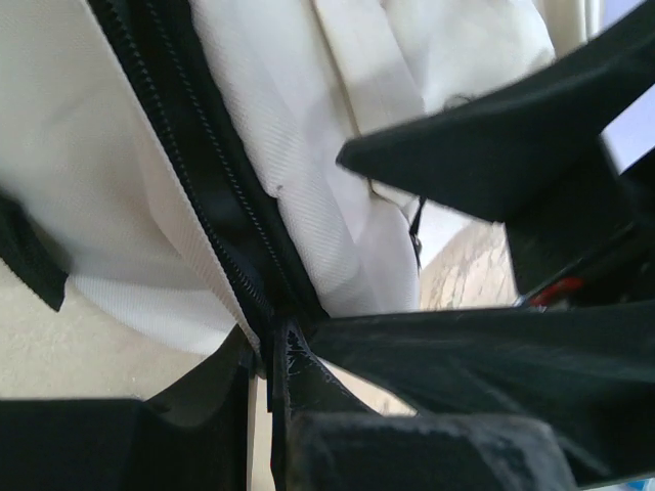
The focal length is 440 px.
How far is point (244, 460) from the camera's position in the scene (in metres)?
0.07

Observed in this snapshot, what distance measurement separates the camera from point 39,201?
158mm

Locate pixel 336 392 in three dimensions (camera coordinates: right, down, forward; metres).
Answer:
(0.001, 0.028, 0.083)

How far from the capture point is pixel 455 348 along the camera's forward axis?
10.4cm

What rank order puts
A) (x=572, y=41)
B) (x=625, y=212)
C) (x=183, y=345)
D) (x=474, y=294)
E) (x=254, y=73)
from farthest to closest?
1. (x=474, y=294)
2. (x=572, y=41)
3. (x=183, y=345)
4. (x=625, y=212)
5. (x=254, y=73)

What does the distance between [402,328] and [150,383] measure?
17.0 centimetres

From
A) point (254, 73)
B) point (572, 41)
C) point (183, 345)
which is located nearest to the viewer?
point (254, 73)

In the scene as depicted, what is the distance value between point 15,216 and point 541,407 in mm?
185

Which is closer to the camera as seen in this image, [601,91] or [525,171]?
[601,91]

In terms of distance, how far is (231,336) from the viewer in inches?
4.59

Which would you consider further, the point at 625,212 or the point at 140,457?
the point at 625,212

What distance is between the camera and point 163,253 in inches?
6.88

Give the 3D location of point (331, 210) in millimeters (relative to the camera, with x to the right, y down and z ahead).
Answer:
(1, -10, 123)

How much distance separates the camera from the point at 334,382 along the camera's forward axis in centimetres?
8.8

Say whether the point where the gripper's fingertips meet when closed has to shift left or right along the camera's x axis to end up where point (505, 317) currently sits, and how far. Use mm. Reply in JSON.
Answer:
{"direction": "right", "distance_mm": 59}

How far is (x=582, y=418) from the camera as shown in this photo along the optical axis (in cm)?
10.9

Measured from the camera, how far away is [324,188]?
12.1 cm

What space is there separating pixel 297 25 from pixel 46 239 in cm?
15.0

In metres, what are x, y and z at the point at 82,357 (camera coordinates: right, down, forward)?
(-0.115, 0.053, 0.197)

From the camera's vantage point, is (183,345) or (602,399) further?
(183,345)

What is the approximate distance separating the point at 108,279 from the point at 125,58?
12.4 centimetres

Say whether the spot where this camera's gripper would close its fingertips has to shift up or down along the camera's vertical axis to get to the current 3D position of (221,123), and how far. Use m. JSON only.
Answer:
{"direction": "up", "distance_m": 0.055}

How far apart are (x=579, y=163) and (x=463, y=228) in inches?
9.86

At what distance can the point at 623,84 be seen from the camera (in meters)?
0.14

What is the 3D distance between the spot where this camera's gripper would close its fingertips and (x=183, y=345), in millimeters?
93

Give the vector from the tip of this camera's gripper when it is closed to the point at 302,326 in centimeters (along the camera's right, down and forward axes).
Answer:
(1.1, -0.3, -2.1)

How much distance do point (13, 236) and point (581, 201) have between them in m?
0.21
